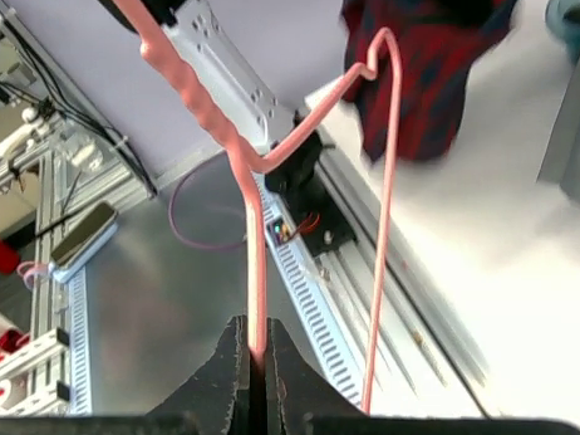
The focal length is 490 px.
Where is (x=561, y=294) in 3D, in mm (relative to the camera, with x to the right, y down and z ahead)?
(287, 82, 526)

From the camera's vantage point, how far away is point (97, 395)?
2.250 feet

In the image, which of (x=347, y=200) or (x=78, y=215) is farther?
(x=78, y=215)

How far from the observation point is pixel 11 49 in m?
0.772

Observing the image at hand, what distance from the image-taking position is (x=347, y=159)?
0.788 m

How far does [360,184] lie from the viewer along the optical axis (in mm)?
741

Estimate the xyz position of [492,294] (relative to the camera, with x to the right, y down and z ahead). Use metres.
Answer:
(0.227, 0.087, 0.556)

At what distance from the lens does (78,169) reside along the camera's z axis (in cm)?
111.1

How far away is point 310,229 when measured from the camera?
2.354 ft

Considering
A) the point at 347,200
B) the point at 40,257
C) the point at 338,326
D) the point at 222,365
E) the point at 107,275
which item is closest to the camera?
the point at 222,365

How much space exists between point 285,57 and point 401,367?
62.5 cm

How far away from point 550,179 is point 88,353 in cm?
67.0

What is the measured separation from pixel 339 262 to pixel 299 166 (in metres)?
0.138

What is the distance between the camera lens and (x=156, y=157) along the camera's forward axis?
958mm

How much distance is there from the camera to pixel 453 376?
0.513m

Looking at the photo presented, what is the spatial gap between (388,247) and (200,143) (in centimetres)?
48.0

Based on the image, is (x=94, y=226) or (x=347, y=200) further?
(x=94, y=226)

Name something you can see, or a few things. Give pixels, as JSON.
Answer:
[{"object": "wire", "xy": [255, 238]}]
